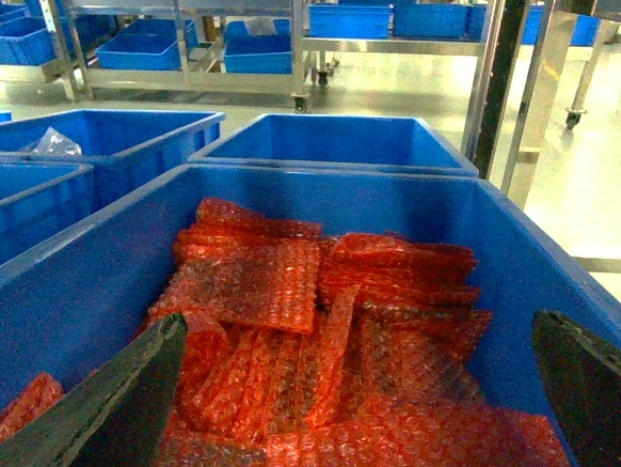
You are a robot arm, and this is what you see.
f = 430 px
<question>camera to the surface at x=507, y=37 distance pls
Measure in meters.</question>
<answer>0.648 m</answer>
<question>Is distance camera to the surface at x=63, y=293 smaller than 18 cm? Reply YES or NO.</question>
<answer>NO</answer>
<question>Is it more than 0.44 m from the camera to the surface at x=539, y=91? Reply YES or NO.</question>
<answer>YES</answer>
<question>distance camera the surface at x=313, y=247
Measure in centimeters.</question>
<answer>41.9 cm</answer>
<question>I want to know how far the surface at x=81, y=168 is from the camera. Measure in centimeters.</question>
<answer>49.0 cm</answer>
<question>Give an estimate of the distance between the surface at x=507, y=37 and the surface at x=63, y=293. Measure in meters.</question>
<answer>0.682 m</answer>
